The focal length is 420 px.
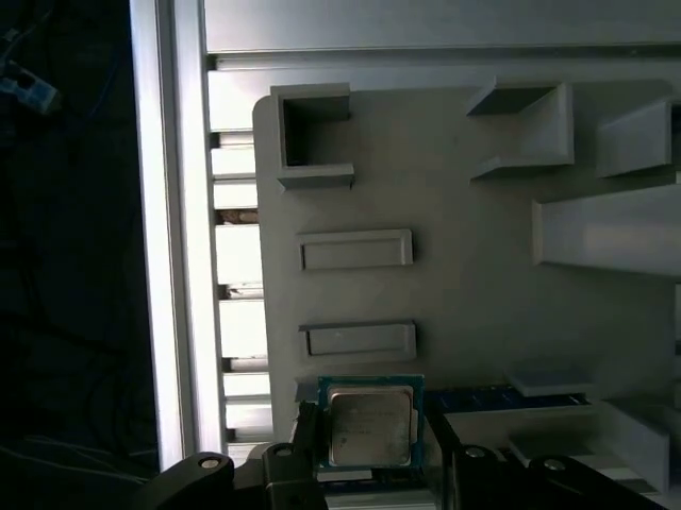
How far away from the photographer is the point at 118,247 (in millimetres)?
1014

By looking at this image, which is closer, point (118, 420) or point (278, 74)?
point (278, 74)

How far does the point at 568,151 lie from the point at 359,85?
0.348 ft

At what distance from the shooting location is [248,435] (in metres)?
0.23

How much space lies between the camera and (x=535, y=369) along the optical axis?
0.734 ft

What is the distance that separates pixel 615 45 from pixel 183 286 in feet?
0.86

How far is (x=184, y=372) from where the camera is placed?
226 millimetres

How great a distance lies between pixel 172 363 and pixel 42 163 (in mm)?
1036

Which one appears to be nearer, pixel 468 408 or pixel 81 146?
pixel 468 408

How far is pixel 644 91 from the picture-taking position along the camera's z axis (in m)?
0.22

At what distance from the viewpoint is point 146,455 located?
1.07 meters

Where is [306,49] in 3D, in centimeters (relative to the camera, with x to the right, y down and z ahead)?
(-1.7, -10.9, 21.6)

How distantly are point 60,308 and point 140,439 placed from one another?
38.6 cm

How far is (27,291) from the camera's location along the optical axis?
3.342 feet

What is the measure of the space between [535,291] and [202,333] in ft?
0.58

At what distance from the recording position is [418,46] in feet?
0.71

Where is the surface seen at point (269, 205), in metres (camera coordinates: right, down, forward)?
(-0.036, -0.028, 0.214)

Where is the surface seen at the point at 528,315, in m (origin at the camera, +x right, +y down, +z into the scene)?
(0.099, 0.029, 0.221)

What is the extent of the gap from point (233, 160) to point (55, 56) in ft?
3.53

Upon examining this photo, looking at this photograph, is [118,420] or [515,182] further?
[118,420]

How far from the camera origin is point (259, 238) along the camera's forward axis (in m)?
0.22
